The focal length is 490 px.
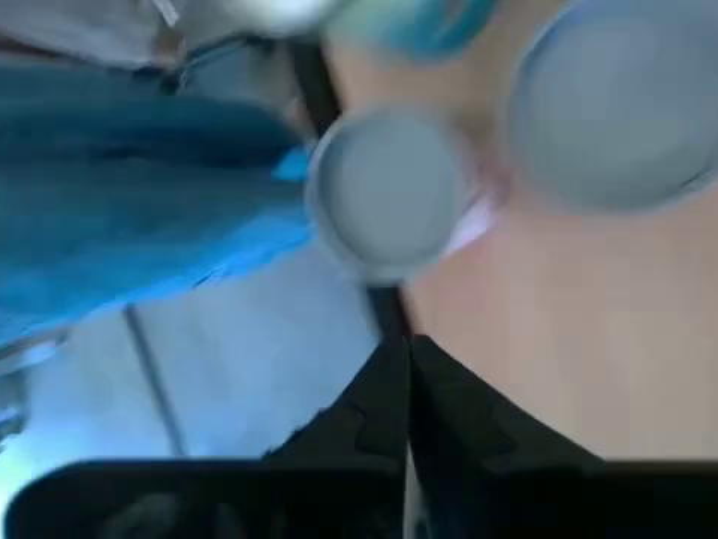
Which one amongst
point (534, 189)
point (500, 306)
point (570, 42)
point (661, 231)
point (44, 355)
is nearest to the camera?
point (570, 42)

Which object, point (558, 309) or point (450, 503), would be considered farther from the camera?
point (558, 309)

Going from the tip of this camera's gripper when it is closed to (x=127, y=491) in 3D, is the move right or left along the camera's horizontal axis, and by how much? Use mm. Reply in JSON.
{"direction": "left", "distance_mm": 29}

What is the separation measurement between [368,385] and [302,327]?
1340mm

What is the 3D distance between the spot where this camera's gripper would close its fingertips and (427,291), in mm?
137

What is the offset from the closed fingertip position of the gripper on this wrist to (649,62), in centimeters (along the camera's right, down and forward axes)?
(6.5, -7.4, 1.9)

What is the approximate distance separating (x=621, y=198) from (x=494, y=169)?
0.08m

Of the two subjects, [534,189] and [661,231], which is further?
[534,189]

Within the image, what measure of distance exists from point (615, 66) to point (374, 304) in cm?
18.2

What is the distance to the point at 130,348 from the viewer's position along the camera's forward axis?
1.88 m

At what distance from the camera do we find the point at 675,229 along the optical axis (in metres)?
0.18

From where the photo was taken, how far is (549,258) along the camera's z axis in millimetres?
209

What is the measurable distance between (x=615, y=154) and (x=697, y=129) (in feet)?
0.07

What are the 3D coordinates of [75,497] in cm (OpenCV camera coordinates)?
(-2.0, 1.6, 3.5)

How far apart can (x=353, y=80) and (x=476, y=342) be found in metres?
0.14

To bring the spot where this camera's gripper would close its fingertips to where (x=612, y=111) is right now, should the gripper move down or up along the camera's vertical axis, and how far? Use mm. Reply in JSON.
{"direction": "up", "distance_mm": 63}

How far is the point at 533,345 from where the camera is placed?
222 millimetres

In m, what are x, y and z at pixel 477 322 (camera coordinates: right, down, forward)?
(0.057, 0.026, 0.234)

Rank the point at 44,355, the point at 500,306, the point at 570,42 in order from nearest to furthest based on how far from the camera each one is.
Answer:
1. the point at 570,42
2. the point at 500,306
3. the point at 44,355

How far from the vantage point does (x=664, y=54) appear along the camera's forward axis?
12.5cm

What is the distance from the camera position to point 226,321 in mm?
1555

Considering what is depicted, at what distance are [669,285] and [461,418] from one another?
0.16 m

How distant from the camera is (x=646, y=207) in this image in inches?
5.29

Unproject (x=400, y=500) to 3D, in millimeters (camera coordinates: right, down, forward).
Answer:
(3, 16, 34)

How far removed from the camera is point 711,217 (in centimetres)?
17.5

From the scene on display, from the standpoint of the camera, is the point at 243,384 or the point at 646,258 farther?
the point at 243,384

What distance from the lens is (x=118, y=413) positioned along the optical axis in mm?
2041
